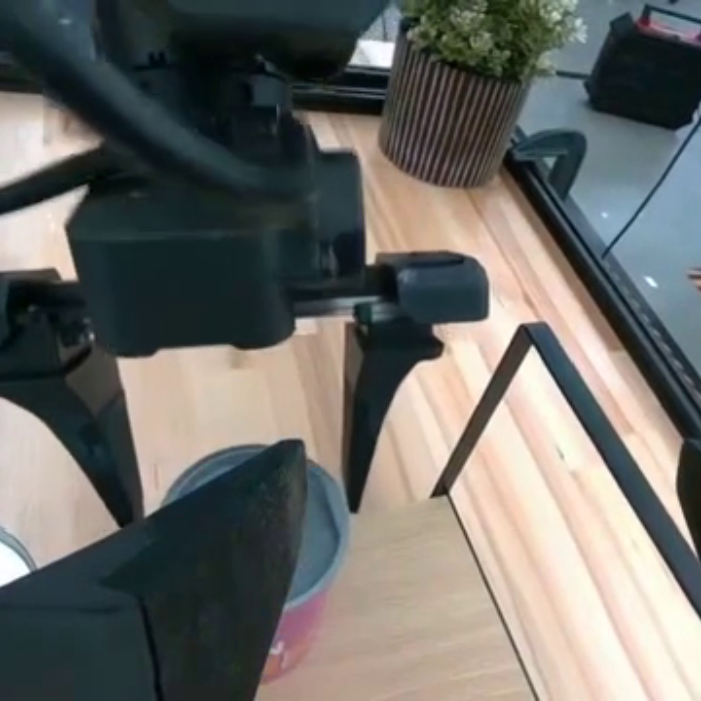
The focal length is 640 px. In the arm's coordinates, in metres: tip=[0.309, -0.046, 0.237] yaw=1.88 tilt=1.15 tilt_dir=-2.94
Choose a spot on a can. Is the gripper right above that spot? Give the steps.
Can: at (324, 536)
Spot straight below the gripper: below the picture
Error right in the picture ≈ -0.022 m
Error up in the picture ≈ 0.056 m
Picture right, in the arm's axes = (cos(yaw), sin(yaw)) = (cos(1.88), sin(1.88)) = (-0.304, 0.953)
Picture up, in the arm's axes = (-sin(yaw), cos(yaw)) = (-0.953, -0.304)
Move = error right * picture right + error up * picture up = -0.022 * (-0.304, 0.953) + 0.056 * (-0.953, -0.304) = (-0.047, -0.038) m
New position = tip + move = (0.309, -0.046) + (-0.047, -0.038) = (0.262, -0.084) m
Length of the move = sqrt((-0.047)^2 + (-0.038)^2) = 0.060 m
Lined up (within 0.02 m)? 0.060 >= 0.02, so no
